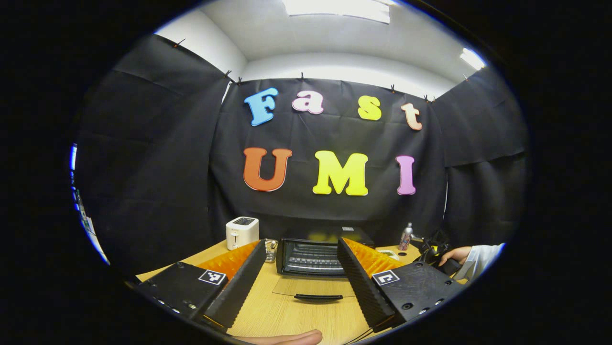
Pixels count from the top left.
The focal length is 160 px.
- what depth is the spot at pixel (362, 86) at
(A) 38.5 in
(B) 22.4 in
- A
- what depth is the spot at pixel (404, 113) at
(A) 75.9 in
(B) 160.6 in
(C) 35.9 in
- C
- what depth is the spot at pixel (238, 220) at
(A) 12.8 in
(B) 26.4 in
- B
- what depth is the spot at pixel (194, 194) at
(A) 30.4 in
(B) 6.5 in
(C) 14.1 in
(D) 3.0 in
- A
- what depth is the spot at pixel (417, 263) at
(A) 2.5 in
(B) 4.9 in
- A
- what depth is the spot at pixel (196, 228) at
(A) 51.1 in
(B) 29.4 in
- B
